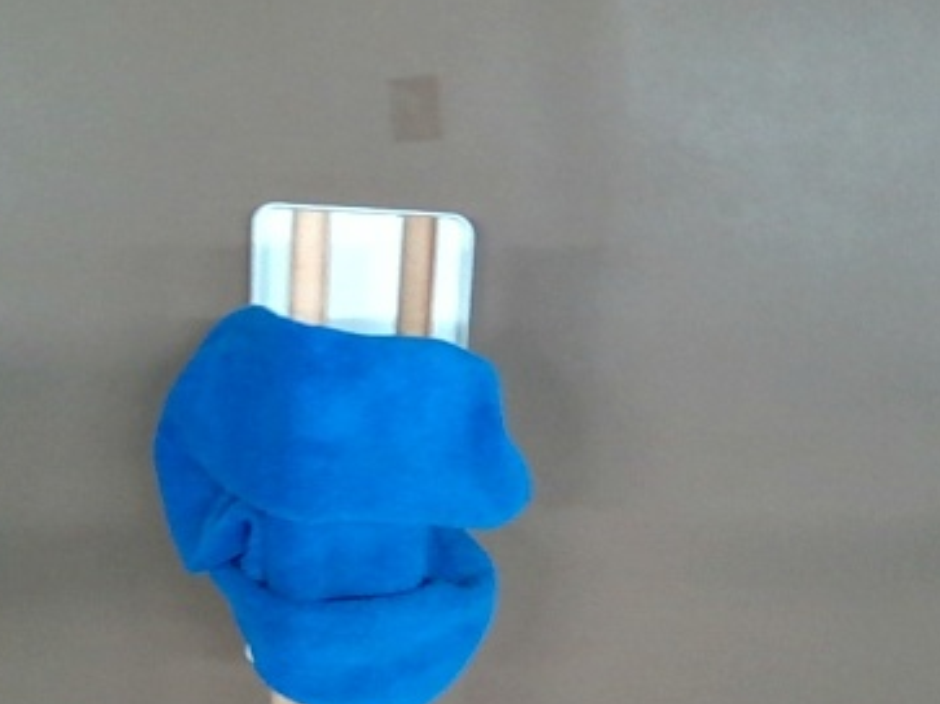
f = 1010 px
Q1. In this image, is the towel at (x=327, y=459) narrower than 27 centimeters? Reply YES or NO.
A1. YES

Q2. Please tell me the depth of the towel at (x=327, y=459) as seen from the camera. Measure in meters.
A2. around 0.374 meters

